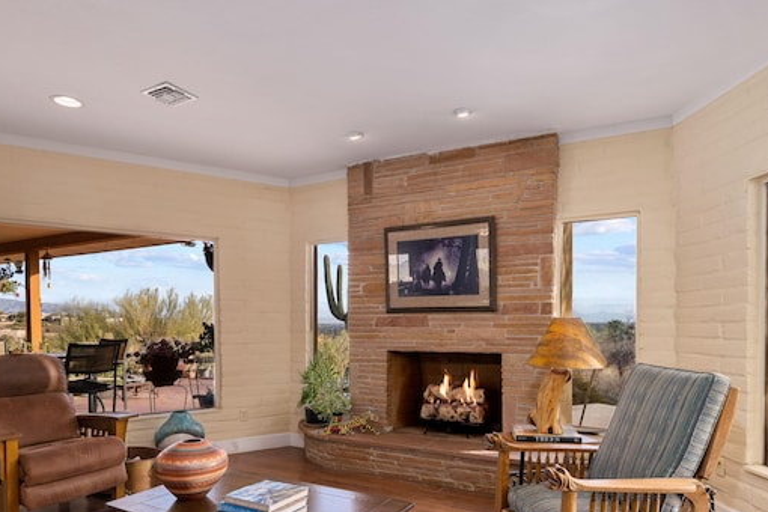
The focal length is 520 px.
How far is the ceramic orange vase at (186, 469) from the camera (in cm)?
229.7
